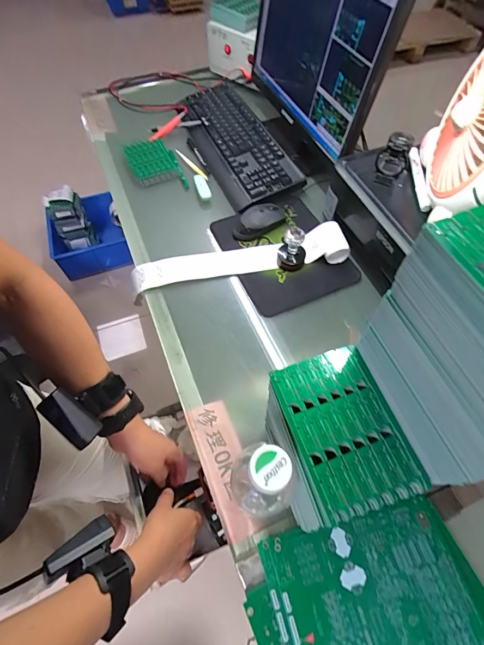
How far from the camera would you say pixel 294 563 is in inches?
15.11

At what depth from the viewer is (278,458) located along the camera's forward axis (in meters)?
0.249

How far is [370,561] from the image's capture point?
0.382 m

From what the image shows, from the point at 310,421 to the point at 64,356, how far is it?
283 mm

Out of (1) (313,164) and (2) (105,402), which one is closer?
(2) (105,402)

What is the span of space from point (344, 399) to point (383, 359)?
0.048 metres

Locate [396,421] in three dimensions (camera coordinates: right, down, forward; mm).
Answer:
(131, 84, 286)

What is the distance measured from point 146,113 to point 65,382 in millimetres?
800

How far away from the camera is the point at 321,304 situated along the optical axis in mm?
590

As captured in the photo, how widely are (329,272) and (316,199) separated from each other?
210 millimetres

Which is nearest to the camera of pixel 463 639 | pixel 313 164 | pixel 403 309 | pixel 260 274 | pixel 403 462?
pixel 403 309

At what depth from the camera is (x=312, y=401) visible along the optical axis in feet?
0.973

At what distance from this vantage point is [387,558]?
38.4 centimetres

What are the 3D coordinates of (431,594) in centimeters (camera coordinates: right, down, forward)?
(20.7, 29.7, 36.9)

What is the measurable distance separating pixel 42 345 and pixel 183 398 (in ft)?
0.690

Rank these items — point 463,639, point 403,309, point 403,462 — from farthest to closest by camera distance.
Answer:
point 463,639 > point 403,462 > point 403,309

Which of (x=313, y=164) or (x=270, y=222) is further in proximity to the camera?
(x=313, y=164)

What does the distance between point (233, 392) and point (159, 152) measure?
22.51 inches

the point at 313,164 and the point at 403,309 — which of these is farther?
the point at 313,164

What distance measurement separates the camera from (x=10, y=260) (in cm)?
34.2

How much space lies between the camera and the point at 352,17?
0.486 meters

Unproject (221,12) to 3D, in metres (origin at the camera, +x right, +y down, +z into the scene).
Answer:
(-0.056, -0.820, 0.895)

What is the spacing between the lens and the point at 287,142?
798 millimetres
